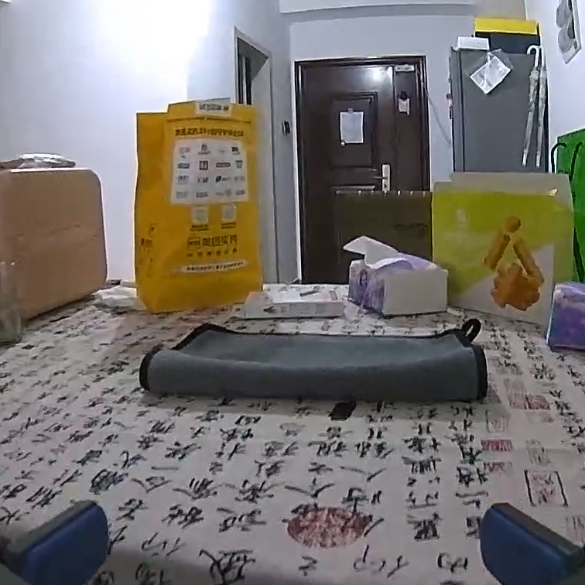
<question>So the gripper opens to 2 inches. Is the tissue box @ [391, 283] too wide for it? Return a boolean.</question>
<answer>true</answer>
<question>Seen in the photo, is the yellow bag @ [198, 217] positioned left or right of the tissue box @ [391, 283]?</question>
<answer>left</answer>
